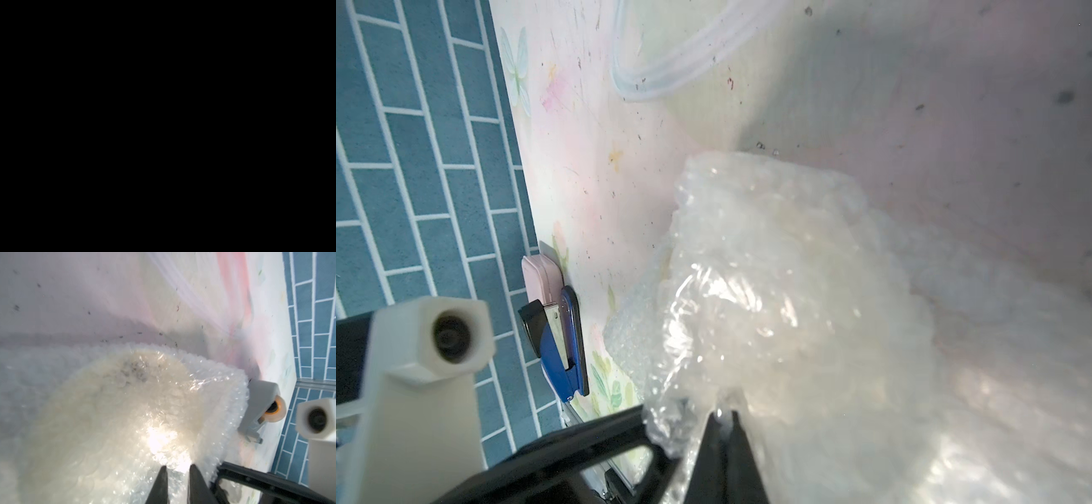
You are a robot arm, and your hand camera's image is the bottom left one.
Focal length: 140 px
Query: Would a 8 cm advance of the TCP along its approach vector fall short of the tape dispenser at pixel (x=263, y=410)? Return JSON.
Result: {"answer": true}
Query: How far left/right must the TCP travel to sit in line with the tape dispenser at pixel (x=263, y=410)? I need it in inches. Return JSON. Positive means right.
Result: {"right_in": 5.9}
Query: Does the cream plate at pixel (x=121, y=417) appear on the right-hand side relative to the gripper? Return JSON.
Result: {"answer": false}
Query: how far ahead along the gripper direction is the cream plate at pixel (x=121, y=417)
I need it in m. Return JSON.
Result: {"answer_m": 0.030}
